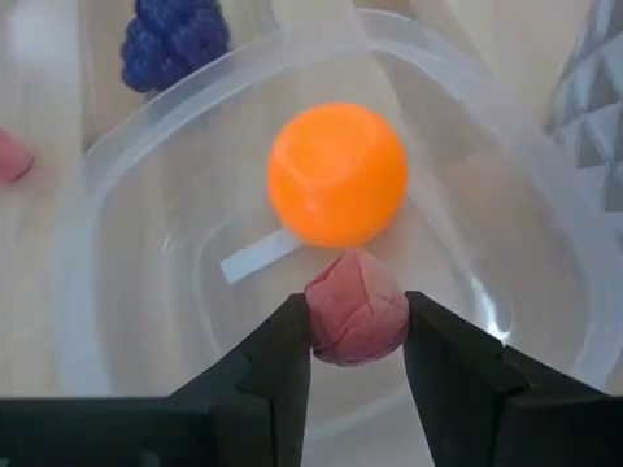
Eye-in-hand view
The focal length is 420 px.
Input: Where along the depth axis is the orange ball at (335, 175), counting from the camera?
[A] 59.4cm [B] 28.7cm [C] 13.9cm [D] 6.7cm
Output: [C] 13.9cm
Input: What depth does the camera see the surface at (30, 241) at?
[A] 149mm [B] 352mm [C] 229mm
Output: [C] 229mm
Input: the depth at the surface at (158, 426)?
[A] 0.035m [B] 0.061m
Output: [A] 0.035m
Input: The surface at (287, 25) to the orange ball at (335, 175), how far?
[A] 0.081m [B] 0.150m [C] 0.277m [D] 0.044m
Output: [B] 0.150m
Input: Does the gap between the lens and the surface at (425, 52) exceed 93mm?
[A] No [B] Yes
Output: [B] Yes
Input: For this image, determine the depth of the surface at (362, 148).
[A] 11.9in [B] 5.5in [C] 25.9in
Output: [B] 5.5in
